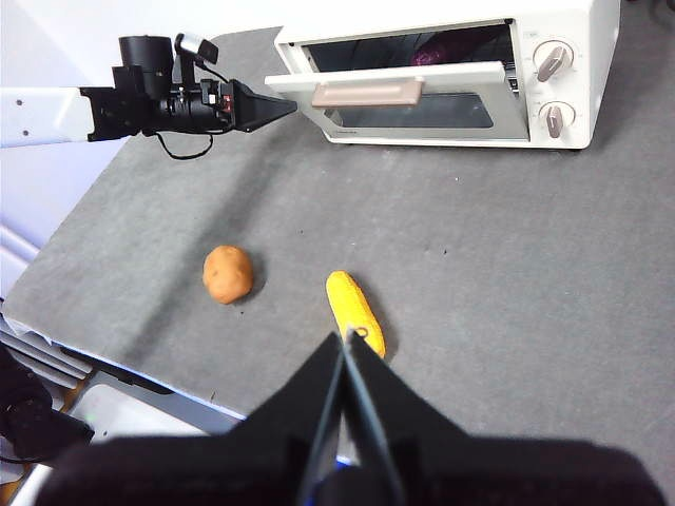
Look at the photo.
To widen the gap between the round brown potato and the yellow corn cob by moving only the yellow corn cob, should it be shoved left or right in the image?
right

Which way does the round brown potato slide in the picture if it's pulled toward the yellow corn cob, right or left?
right

